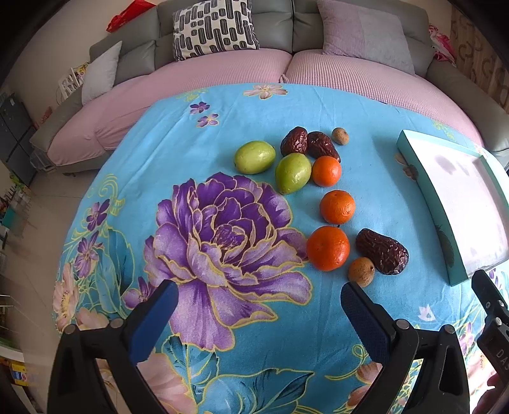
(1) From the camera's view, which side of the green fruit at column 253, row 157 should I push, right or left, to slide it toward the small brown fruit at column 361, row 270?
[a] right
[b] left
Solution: [b]
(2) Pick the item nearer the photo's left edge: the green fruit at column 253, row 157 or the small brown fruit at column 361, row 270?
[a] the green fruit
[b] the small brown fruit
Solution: [a]
